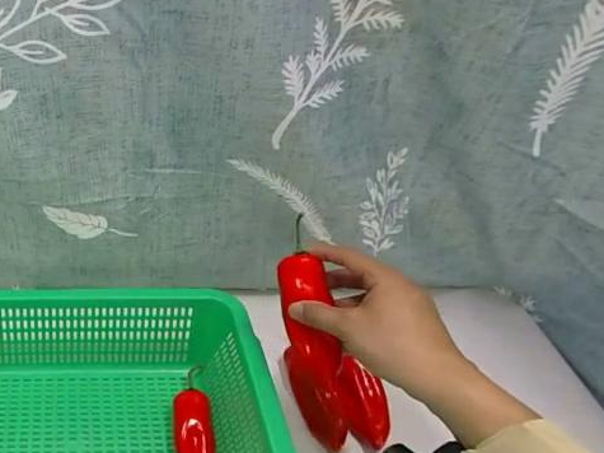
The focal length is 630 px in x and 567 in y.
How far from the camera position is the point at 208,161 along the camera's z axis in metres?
0.623

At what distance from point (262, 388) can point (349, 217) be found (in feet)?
0.736

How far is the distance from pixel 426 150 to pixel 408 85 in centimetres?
9.3

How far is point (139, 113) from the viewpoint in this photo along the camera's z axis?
1.837 ft

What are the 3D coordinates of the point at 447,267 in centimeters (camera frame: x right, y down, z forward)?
(16.1, 5.2, 86.2)

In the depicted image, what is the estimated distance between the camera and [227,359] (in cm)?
63.5

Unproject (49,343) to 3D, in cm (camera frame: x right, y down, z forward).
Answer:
(-26.0, 14.2, 63.6)

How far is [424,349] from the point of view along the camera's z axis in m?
0.486

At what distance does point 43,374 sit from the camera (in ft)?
2.083

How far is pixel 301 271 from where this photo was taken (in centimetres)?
57.9

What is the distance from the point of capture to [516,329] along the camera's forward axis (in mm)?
874

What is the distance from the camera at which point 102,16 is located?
48.3 cm

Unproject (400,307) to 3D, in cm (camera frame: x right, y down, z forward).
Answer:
(6.4, 6.4, 50.8)

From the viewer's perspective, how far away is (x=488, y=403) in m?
0.466
